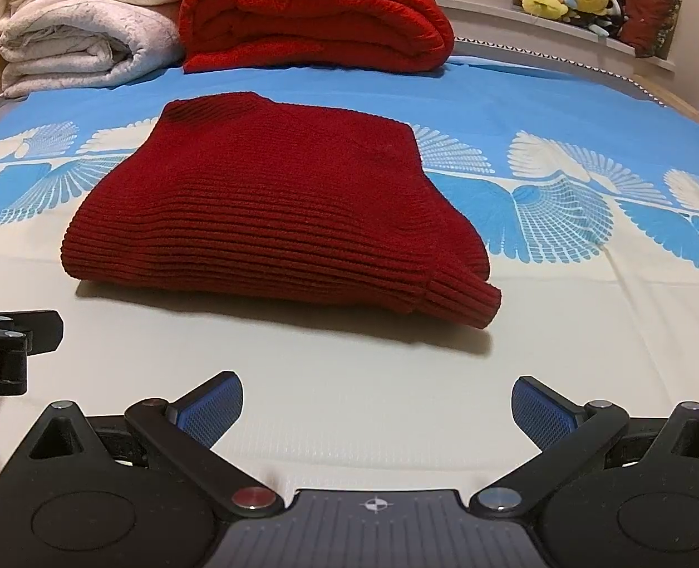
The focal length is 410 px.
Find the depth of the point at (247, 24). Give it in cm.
The camera is separated from the point at (247, 24) by 68.0cm.

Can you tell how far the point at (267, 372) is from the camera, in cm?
The point at (267, 372) is at a depth of 24.9cm.

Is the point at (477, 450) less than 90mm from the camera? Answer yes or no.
No.

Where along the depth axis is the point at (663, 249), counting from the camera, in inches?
The distance between the lens and the point at (663, 249) is 14.4in.

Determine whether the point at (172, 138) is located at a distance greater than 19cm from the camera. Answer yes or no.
Yes.

